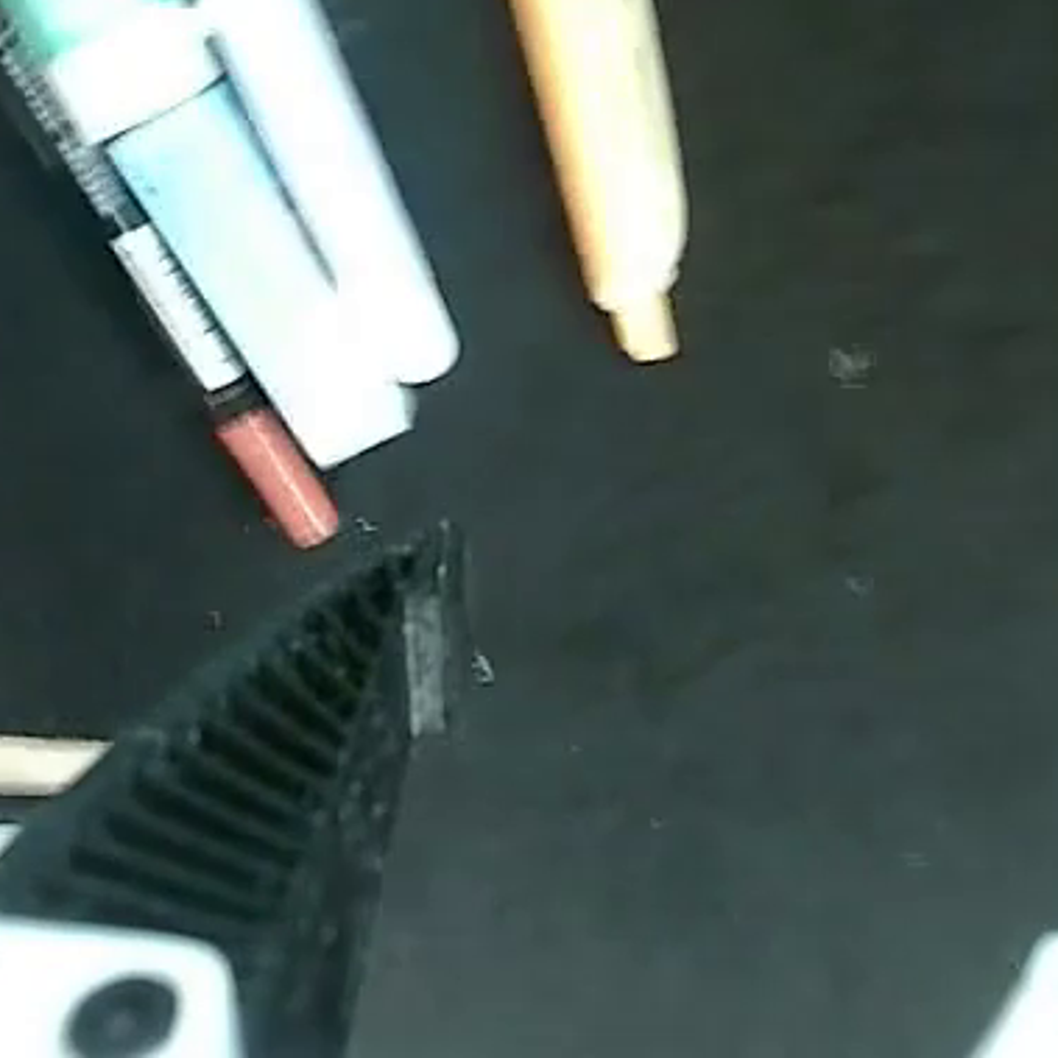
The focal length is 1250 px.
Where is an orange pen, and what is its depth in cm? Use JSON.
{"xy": [570, 23], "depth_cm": 19.1}
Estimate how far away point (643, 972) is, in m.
0.259
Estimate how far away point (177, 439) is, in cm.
22.4
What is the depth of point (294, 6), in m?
0.197
